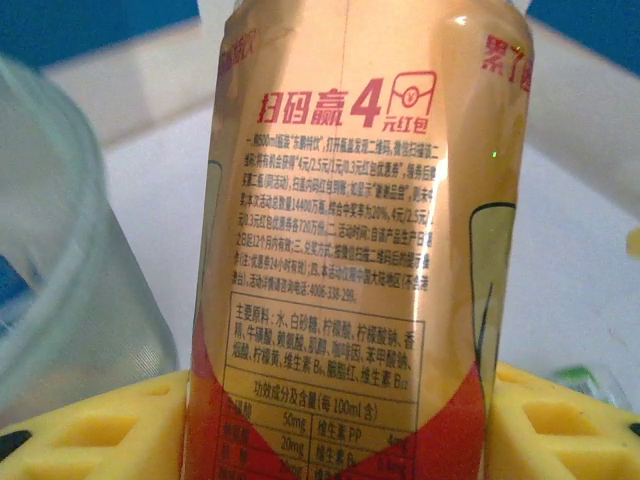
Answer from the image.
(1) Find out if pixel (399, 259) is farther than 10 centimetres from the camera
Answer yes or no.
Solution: no
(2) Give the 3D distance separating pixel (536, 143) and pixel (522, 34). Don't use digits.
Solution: sixty-six centimetres
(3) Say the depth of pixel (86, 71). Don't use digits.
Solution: forty-seven centimetres
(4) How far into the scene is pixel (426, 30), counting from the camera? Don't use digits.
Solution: six centimetres
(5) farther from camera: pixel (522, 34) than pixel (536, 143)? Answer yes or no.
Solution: no
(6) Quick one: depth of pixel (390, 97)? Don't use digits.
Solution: six centimetres
